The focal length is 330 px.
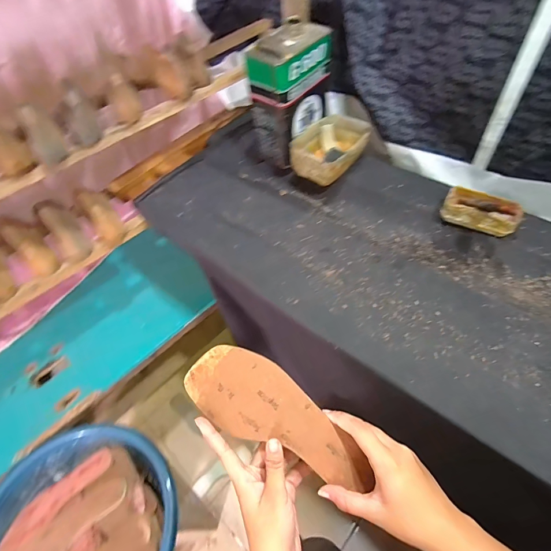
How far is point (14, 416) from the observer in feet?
2.542

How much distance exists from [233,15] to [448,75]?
668mm

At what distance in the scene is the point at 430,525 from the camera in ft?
0.957

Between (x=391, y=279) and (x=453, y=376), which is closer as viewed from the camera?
(x=453, y=376)

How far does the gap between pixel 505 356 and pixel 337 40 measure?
0.848m

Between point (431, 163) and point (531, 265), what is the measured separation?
390 millimetres

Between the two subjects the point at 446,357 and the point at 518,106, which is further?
the point at 518,106

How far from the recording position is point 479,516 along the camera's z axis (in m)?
0.720

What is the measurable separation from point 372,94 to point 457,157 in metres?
0.268

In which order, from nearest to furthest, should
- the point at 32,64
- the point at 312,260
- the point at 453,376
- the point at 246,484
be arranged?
the point at 246,484 < the point at 453,376 < the point at 312,260 < the point at 32,64

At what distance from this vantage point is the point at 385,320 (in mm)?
542

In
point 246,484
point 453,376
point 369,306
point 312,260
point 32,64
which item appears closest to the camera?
point 246,484

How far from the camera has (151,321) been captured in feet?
2.835

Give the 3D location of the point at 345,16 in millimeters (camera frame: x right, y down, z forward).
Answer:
(164, -604, 770)

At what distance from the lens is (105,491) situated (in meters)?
0.702

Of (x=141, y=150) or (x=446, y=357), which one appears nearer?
(x=446, y=357)

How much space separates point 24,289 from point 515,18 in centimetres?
106.2

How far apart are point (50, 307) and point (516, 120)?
4.018 feet

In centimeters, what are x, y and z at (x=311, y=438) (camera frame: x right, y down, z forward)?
(3.7, 17.1, 34.7)

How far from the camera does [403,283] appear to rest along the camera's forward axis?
22.64 inches

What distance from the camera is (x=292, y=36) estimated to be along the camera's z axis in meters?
0.669

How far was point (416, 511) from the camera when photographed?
29.6 cm

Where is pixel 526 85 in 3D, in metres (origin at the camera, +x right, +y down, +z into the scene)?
(0.500, -0.378, 0.658)
